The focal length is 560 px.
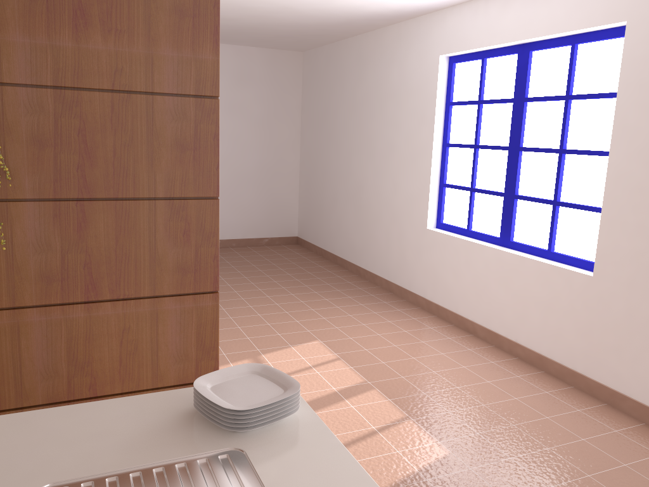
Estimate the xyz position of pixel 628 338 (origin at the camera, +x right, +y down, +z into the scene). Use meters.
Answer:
(1.70, 0.53, 3.14)

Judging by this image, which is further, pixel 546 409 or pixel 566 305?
pixel 566 305

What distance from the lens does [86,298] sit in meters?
2.17

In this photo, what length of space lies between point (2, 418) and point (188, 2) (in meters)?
1.56

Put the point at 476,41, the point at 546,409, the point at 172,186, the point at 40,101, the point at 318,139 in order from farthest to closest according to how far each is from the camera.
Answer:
1. the point at 318,139
2. the point at 476,41
3. the point at 546,409
4. the point at 172,186
5. the point at 40,101

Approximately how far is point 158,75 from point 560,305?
277 centimetres

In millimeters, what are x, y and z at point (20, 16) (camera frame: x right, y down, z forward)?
(-1034, -773, 1912)

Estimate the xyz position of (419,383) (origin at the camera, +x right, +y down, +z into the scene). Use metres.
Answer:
(0.58, 0.86, 3.44)

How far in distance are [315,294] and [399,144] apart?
1.60 m

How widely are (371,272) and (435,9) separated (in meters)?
2.55

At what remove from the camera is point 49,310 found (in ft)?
6.98

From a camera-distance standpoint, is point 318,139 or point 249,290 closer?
point 249,290

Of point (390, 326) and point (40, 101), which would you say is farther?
point (390, 326)

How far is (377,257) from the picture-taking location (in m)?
5.67

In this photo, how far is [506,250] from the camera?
4.01 meters

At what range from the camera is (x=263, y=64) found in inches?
276

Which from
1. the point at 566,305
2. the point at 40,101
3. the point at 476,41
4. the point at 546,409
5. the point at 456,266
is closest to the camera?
the point at 40,101

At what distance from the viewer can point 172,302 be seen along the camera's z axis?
2.31 metres

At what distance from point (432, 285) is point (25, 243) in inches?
136

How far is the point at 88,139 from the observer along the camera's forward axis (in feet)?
6.79

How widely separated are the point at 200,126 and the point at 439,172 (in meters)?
2.97

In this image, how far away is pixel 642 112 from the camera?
3.00 meters

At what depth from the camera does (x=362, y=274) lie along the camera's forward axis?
597cm
